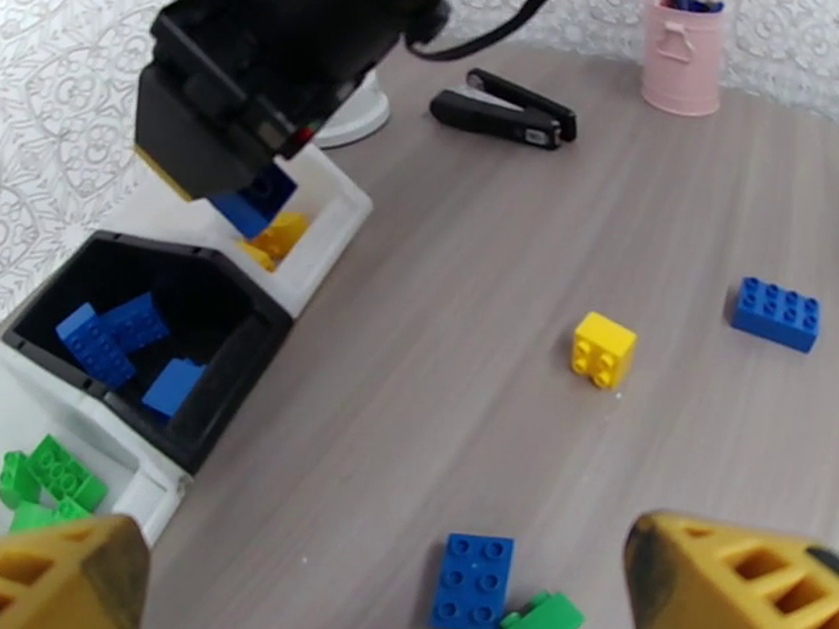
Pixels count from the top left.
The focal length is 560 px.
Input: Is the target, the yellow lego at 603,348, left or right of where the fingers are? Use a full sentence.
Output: To reach the yellow lego at 603,348, the hand has to go right.
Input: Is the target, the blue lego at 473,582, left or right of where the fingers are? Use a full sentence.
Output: To reach the blue lego at 473,582, the hand has to go right.
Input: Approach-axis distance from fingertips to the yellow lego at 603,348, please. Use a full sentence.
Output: Measured along the approach axis, the fingertips are short of the yellow lego at 603,348 by 17.7 cm.
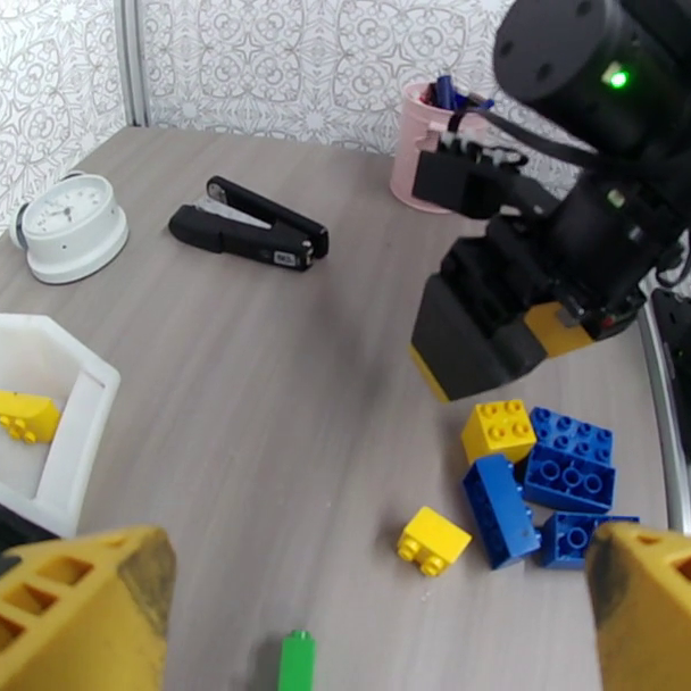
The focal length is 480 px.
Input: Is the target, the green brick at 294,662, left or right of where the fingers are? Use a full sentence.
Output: To reach the green brick at 294,662, the hand has to go left.
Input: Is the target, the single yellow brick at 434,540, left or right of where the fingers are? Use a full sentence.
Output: To reach the single yellow brick at 434,540, the hand has to go right.
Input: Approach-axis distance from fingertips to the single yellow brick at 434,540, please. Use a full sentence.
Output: Measured along the approach axis, the fingertips are short of the single yellow brick at 434,540 by 9.4 cm.
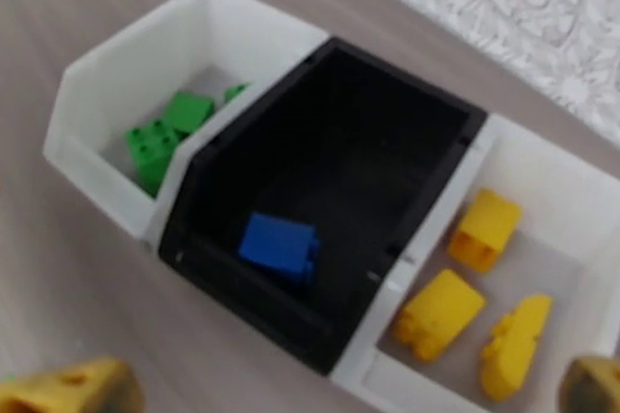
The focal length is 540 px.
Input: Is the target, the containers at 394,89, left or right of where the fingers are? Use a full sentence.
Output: To reach the containers at 394,89, the hand has to go right.
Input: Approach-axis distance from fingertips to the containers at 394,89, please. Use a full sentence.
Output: Measured along the approach axis, the fingertips are short of the containers at 394,89 by 26.7 cm.
